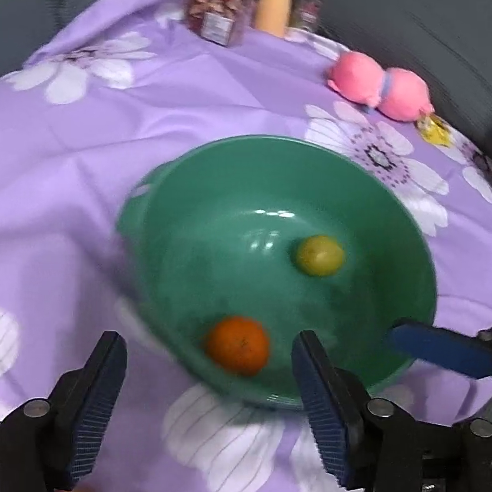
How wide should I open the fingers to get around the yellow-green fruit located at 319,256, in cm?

4.1 centimetres

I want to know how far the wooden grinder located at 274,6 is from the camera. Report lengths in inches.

23.1 inches

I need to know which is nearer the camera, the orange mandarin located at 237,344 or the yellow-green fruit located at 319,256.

the orange mandarin

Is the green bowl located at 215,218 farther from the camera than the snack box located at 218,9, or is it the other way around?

the snack box

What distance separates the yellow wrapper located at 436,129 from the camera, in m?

0.535 metres

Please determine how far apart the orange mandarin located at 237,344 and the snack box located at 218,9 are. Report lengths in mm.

518 millimetres

